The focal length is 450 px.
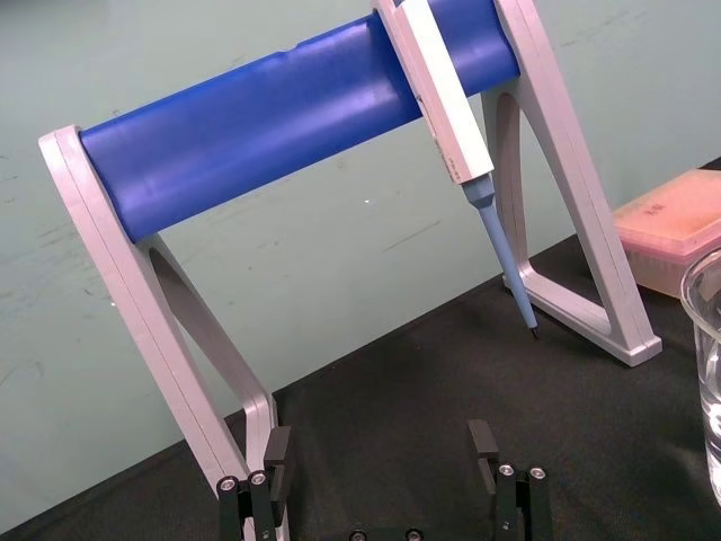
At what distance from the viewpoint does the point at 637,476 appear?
224mm

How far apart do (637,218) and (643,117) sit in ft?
1.925

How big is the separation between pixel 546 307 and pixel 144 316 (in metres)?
0.288

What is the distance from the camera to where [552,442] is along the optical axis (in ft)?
0.855

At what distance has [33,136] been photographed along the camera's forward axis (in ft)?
1.786

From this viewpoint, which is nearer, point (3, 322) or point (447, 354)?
point (447, 354)

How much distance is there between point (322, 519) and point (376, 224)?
1.549ft

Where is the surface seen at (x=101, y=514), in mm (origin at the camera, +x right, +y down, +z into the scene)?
(-209, 194, 352)

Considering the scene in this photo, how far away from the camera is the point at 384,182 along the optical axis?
26.39 inches

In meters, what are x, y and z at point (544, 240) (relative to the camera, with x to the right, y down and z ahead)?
(0.320, -0.053, 0.792)

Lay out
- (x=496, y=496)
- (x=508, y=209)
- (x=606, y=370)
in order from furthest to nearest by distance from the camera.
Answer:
(x=508, y=209) → (x=606, y=370) → (x=496, y=496)

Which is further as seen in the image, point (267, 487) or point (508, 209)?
point (508, 209)

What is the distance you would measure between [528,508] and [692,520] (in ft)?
0.417

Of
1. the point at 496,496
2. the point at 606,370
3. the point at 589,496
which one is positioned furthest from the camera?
the point at 606,370

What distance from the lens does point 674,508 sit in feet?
0.668

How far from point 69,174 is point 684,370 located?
0.376 meters

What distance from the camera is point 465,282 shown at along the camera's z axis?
75.5 centimetres

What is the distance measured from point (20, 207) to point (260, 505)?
0.604 meters

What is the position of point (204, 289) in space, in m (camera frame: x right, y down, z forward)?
(-0.237, 0.027, 0.661)

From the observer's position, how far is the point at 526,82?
263mm

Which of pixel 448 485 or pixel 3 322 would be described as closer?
pixel 448 485

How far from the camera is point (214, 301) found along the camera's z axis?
0.670 meters

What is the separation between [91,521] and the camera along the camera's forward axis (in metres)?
0.350
